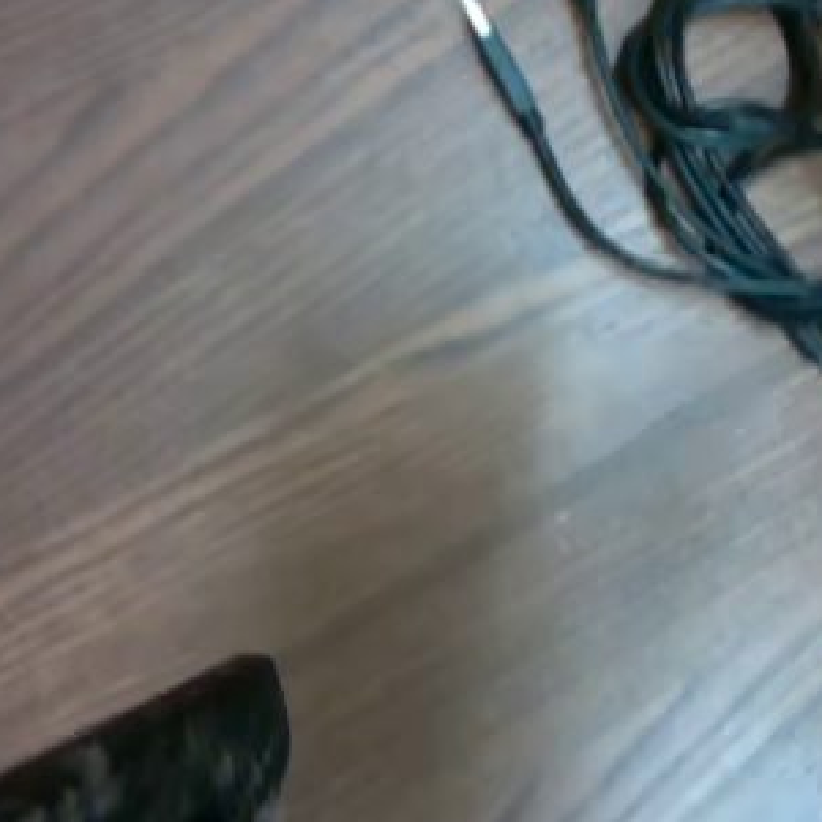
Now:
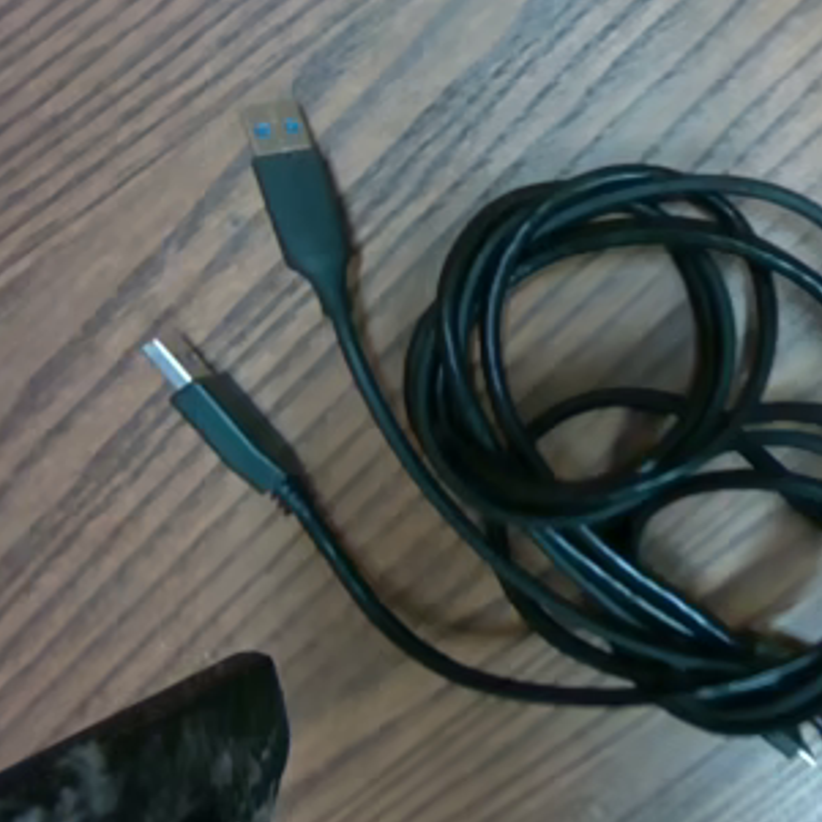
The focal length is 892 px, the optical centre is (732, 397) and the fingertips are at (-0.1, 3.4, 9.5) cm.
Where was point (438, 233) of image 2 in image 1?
out of view
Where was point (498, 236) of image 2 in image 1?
out of view
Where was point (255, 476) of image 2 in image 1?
[515, 99]
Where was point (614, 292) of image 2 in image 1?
[742, 45]
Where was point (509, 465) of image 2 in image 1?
[683, 110]
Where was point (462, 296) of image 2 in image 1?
[668, 9]
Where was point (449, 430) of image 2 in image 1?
[650, 82]
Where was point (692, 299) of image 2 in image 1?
[790, 51]
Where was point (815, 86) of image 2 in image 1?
out of view
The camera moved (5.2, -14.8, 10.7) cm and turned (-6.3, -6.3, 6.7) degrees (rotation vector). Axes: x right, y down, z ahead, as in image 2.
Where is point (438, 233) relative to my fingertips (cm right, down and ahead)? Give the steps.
Match in image 1: out of view, so can't triangulate
Estimated depth ≈ 20.8 cm
Right of the camera = (x − centre x) × depth / focal length = (438 − 732) × 20.8 / 892 = -6.9 cm
Down from the camera = (y − centre y) × depth / focal length = (233 − 397) × 20.8 / 892 = -3.8 cm
Offset = (right, down, depth) − fingertips = (-6.9, -3.8, 20.8) − (-0.1, 3.4, 9.5) = (-6.8, -7.2, 11.3) cm
Between the fingers? no
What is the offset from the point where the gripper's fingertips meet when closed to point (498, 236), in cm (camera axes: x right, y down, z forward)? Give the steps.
Match in image 1: out of view, so can't triangulate
Estimated depth ≈ 19.5 cm
Right of the camera = (x − centre x) × depth / focal length = (498 − 732) × 19.5 / 892 = -5.1 cm
Down from the camera = (y − centre y) × depth / focal length = (236 − 397) × 19.5 / 892 = -3.5 cm
Offset = (right, down, depth) − fingertips = (-5.1, -3.5, 19.5) − (-0.1, 3.4, 9.5) = (-5.0, -6.9, 10.0) cm
Between the fingers? no
